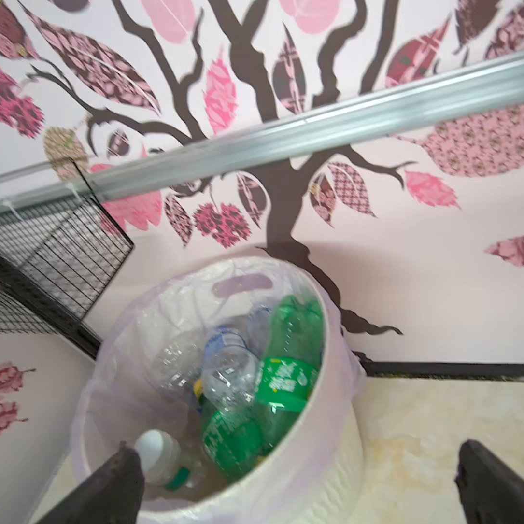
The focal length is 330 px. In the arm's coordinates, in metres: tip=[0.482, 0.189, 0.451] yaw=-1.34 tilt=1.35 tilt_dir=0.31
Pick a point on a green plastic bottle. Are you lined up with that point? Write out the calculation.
Green plastic bottle: pixel (233, 441)
Where the gripper would land if it went straight down: below the picture
Offset right in the picture ≈ -0.134 m
Offset up in the picture ≈ 0.112 m
Picture right, in the arm's axes = (cos(yaw), sin(yaw)) = (cos(-1.34), sin(-1.34)) = (0.229, -0.973)
Picture up, in the arm's axes = (-sin(yaw), cos(yaw)) = (0.973, 0.229)
Move = offset right × picture right + offset up × picture up = -0.134 × (0.229, -0.973) + 0.112 × (0.973, 0.229) = (0.078, 0.156) m
Target = tip + move = (0.482, 0.189) + (0.078, 0.156) = (0.560, 0.345) m
Length of the move = √(0.078² + 0.156²) = 0.174 m
Lined up (within 0.02 m)? 0.174 ≥ 0.02, so no
